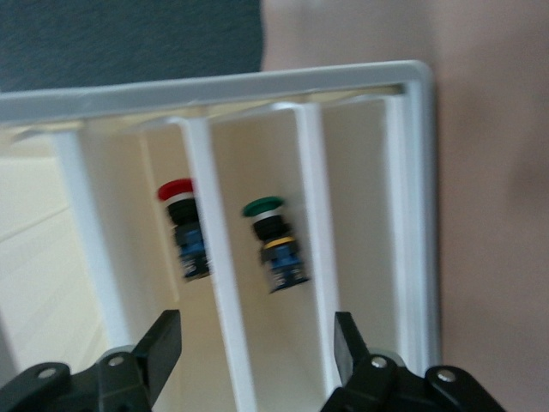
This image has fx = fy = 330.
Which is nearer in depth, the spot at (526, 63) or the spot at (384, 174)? The spot at (526, 63) sits closer.
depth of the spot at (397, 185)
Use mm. Depth: 240 mm.
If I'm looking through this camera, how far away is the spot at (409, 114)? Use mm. Its depth is about 223 mm.
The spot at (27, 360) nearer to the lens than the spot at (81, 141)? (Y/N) N
